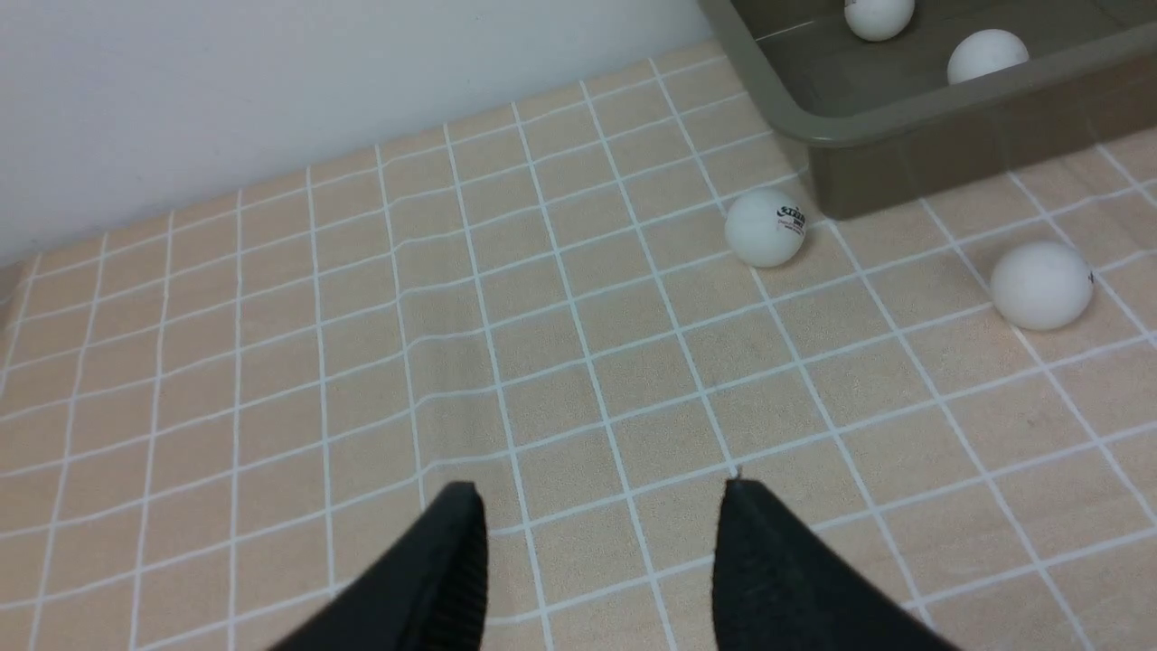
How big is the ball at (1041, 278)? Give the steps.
Physical size: about 3.8 cm
Edge pixels: (1041, 241), (1041, 330)
Size in the image = 330 - 241 = 89 px
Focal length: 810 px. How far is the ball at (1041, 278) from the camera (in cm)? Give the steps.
Distance from the camera = focal length * physical size / size in the image = 810 * 3.8 / 89 = 34.6 cm
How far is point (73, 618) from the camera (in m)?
0.379
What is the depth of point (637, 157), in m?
0.489
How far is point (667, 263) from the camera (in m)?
0.436
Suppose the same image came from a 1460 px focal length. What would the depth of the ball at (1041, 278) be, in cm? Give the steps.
Distance from the camera = focal length * physical size / size in the image = 1460 * 3.8 / 89 = 62.3 cm
